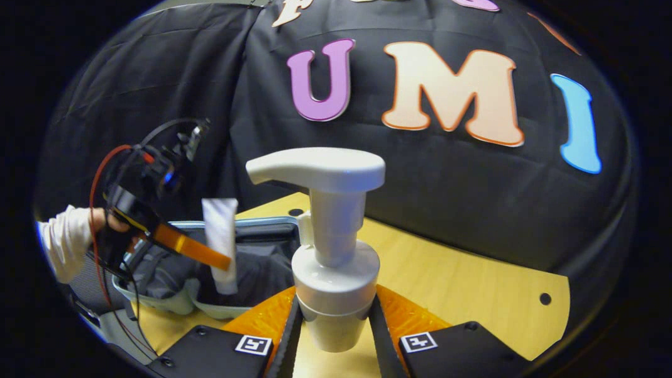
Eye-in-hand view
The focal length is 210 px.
Which one is farther, camera-wise: the pump bottle at (327, 261) or the surface at (257, 222)?
a) the surface at (257, 222)
b) the pump bottle at (327, 261)
a
If I'm looking through this camera, how far away is the surface at (426, 305)?
a) 12.0 inches
b) 5.7 inches
a
Let me check the distance from the surface at (432, 194) to the pump bottle at (327, 261).
a) 17.9 inches
b) 5.6 inches
c) 10.1 inches
d) 32.0 inches
a
30 inches — is the surface at (425, 214) closer than that to the camera?
a) Yes
b) No
a
Is the surface at (303, 200) or the surface at (432, 194) the nearer one?
a) the surface at (303, 200)
b) the surface at (432, 194)
b
